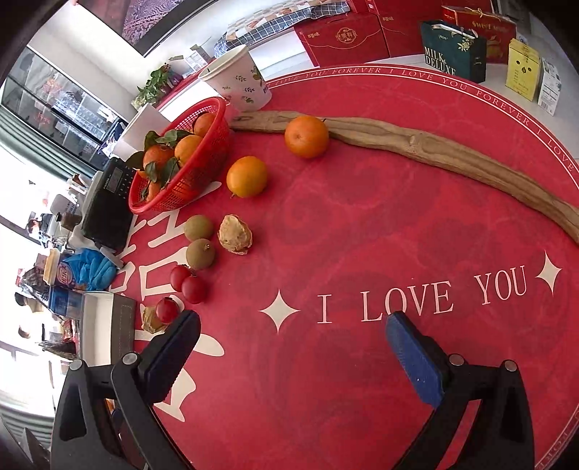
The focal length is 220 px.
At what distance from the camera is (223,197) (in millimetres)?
207

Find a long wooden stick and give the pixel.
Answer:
[452, 156]

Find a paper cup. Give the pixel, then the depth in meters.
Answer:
[239,81], 0.199 meters

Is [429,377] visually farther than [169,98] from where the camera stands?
No

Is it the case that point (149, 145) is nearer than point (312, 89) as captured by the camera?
Yes

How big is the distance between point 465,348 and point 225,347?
160mm

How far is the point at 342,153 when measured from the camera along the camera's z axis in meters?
0.163

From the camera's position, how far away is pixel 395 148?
136mm

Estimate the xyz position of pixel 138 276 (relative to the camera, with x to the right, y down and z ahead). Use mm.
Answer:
(-202, 38, 243)

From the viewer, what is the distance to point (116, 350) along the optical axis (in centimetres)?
17.9

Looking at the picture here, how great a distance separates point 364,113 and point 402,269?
0.471 feet

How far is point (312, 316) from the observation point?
0.432 feet

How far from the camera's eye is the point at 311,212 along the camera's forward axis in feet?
0.514

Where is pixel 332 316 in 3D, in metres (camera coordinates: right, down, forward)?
(0.024, 0.041, 0.126)

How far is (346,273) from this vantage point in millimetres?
131

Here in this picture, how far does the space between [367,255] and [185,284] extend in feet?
0.452

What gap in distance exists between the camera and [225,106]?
18.9 centimetres

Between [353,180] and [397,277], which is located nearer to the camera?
[397,277]

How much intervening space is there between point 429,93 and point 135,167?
0.316 meters
